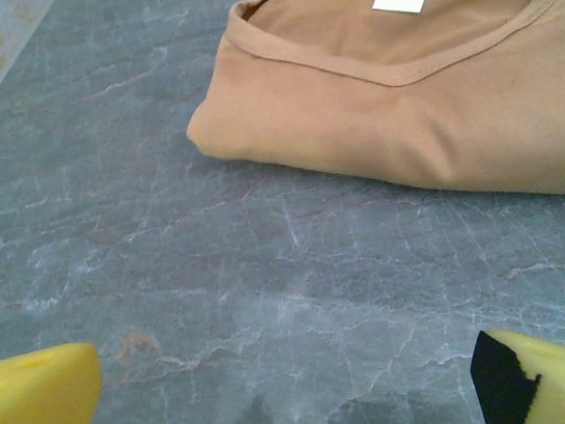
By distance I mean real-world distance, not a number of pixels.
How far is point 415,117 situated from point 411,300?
0.260ft

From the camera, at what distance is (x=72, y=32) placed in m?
0.309

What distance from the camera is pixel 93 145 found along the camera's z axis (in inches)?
9.78

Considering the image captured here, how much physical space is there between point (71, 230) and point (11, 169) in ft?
0.235

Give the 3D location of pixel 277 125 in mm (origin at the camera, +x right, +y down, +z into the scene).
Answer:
(-2, -41, 192)

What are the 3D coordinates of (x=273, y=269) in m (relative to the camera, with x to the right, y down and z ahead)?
(-0.004, 0.027, 0.191)

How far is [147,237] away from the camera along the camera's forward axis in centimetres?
21.1

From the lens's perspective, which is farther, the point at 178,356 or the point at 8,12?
the point at 8,12

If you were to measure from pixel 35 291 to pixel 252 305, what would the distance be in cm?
11.5

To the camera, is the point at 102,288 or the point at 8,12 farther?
the point at 8,12

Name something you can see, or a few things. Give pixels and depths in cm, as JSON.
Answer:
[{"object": "shirt", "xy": [419, 97], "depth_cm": 18.6}]

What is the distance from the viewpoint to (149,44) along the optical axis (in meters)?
0.286

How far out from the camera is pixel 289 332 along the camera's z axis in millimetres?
177

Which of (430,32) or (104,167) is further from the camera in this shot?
(104,167)

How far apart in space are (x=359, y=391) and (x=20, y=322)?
0.544 feet

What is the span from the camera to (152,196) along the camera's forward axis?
0.223 m

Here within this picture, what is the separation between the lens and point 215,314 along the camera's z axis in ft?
0.610

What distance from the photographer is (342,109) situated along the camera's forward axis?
0.619 ft
